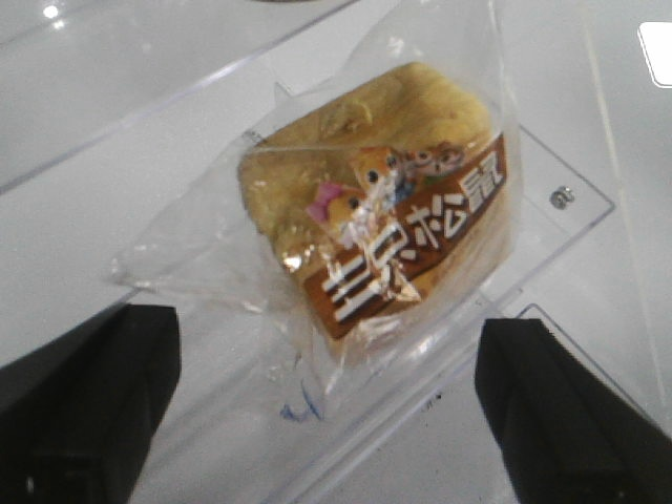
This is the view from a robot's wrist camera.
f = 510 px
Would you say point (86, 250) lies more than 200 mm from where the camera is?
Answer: yes
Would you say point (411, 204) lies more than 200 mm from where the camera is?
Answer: no
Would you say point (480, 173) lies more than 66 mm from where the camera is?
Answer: yes
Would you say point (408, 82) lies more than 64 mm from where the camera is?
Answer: yes
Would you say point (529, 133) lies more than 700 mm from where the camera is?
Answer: no
